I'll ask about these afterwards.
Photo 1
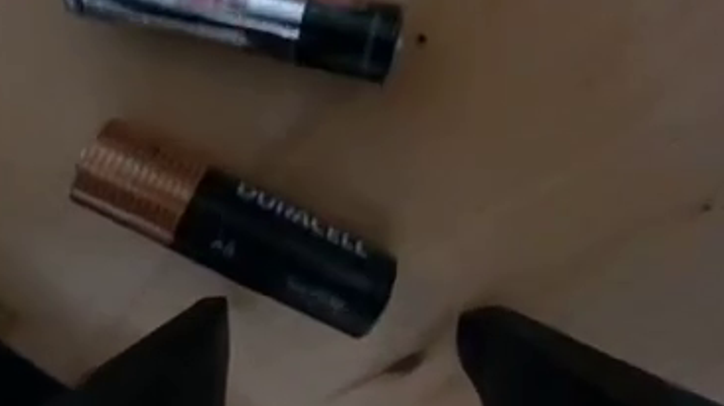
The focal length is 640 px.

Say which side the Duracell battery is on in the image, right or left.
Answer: left
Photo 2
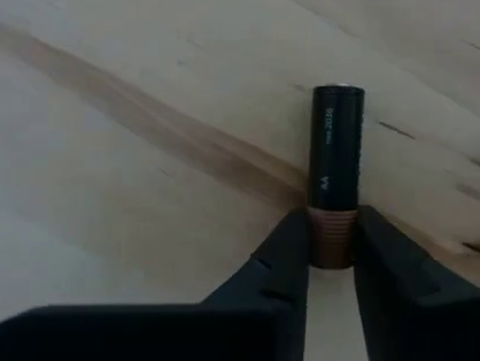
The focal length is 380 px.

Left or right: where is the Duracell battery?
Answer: right
